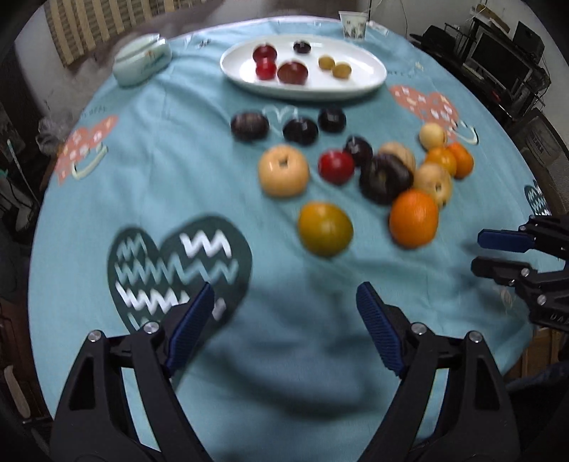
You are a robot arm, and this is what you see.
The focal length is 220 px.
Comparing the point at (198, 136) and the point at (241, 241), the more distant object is the point at (198, 136).
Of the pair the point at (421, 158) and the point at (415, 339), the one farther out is the point at (421, 158).
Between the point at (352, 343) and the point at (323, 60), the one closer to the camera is the point at (352, 343).
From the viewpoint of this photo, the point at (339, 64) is 0.249 metres away.
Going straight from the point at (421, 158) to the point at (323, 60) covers 0.210 metres.
